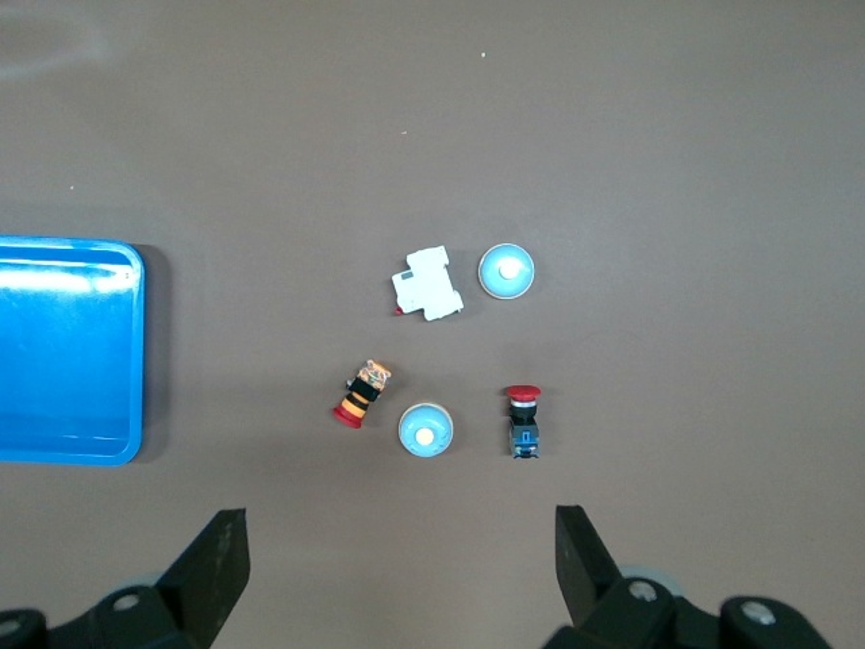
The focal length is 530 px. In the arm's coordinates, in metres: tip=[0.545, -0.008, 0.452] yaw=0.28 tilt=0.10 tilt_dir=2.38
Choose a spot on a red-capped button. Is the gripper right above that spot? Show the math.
Red-capped button: at (521, 392)
Where the gripper would land: (443, 366)
Gap right in the image: about 0.088 m
Gap up in the image: about -0.027 m
Image right, in the arm's axes = (cos(yaw), sin(yaw)) = (cos(0.28), sin(0.28)) = (0.961, 0.276)
Image up, in the arm's axes = (-sin(yaw), cos(yaw)) = (-0.276, 0.961)
Move = gap right * image right + gap up * image up = 0.088 * (0.961, 0.276) + (-0.027) * (-0.276, 0.961) = (0.092, -0.002) m
Target = tip + move = (0.545, -0.008) + (0.092, -0.002) = (0.637, -0.010) m
Length of the move = sqrt(0.092^2 + (-0.002)^2) = 0.092 m
Lined up (within 0.02 m)? 0.092 >= 0.02, so no
